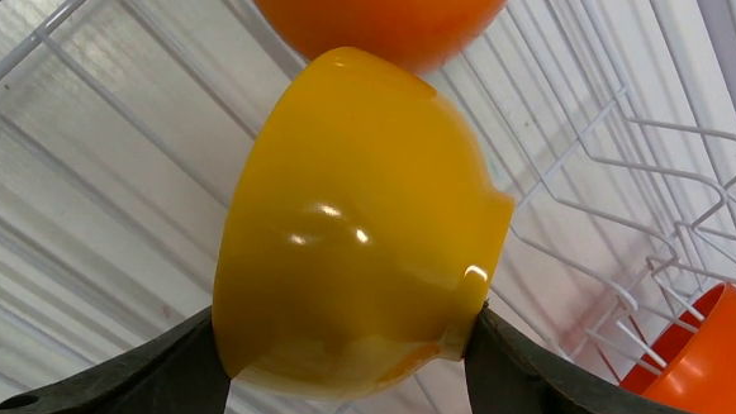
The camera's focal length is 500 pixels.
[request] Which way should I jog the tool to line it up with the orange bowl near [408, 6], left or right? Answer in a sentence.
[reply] To line up with the orange bowl near [408, 6], the gripper must shift right.
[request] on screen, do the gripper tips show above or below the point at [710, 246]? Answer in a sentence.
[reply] The gripper tips appear below the point at [710, 246] in the image.
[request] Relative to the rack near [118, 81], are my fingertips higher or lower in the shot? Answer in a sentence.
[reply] In the shot, the fingertips appear lower than the rack near [118, 81].
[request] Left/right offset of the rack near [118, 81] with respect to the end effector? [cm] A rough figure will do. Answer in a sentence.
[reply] Measured sideways from the fingers, the position of the rack near [118, 81] is 9 centimetres to the left.
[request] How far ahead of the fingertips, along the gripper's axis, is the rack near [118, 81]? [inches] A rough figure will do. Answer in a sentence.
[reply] Along where the gripper points, the separation between its tips and the rack near [118, 81] is 3 inches.
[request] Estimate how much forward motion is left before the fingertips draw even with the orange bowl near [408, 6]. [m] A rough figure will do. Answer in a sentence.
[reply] Projected onto the approach axis, the distance from the fingertips to the orange bowl near [408, 6] comes to 0.08 metres.
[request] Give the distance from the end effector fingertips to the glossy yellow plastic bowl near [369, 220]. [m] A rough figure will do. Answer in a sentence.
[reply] The Euclidean distance from the gripper fingertips to the glossy yellow plastic bowl near [369, 220] is 0.04 metres.
